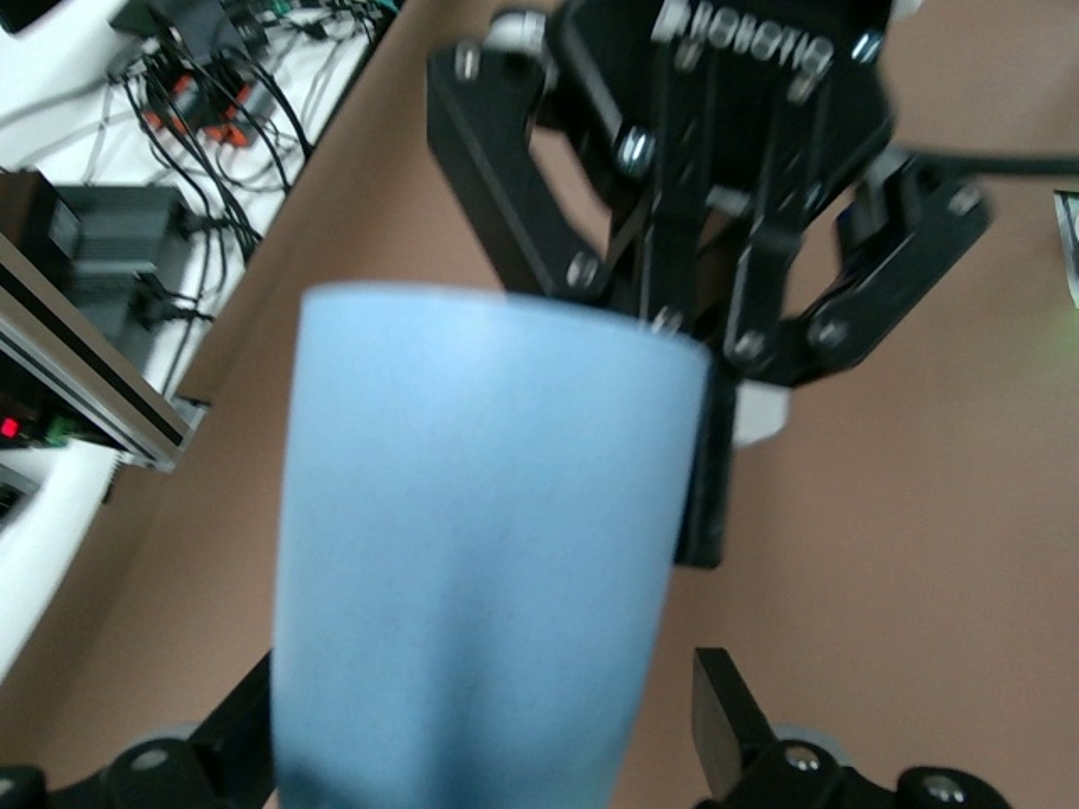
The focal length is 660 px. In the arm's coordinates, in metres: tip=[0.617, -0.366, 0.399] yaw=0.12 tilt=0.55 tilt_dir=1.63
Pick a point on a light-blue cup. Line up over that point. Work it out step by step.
Light-blue cup: at (489, 459)
Spot straight below the gripper: (503, 658)
Offset right in the image ~ 0.001 m
Offset up in the image ~ 0.014 m
Image right, in the arm's axes = (cos(yaw), sin(yaw)) = (cos(0.12), sin(0.12)) = (0.993, 0.120)
Image up, in the arm's axes = (-sin(yaw), cos(yaw)) = (-0.120, 0.993)
Move = offset right * image right + offset up * image up = 0.001 * (0.993, 0.120) + 0.014 * (-0.120, 0.993) = (-0.001, 0.014) m
Target = tip + move = (0.617, -0.366) + (-0.001, 0.014) = (0.616, -0.352) m
Length of the move = sqrt((-0.001)**2 + 0.014**2) = 0.014 m
Lined up before the move (within 0.02 m)? 0.014 < 0.02, so yes
